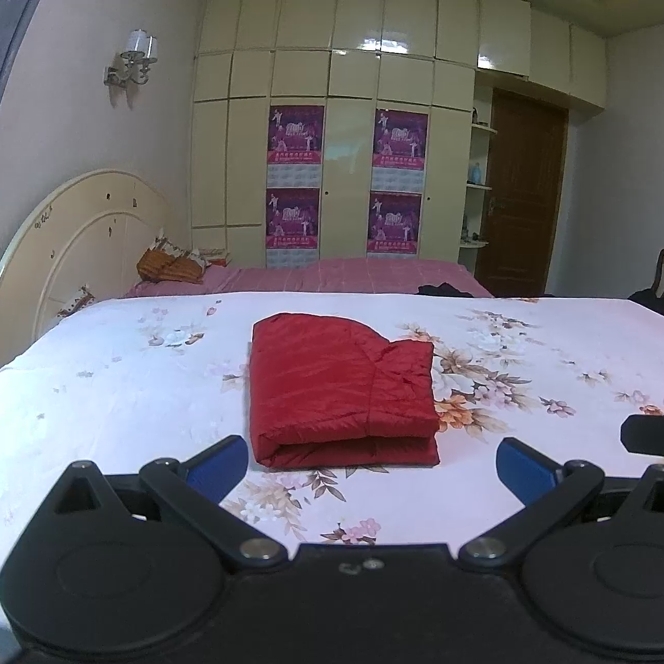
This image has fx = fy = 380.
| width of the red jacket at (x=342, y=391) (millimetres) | 241 |
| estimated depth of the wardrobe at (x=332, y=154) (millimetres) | 2485 |
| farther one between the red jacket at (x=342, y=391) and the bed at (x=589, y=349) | bed |
